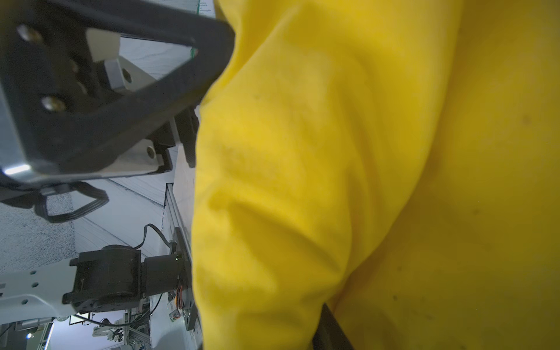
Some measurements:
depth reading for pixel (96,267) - 29.4 cm
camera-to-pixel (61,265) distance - 27.3 cm
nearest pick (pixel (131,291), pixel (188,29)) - pixel (188,29)
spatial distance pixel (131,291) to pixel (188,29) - 37.6 cm
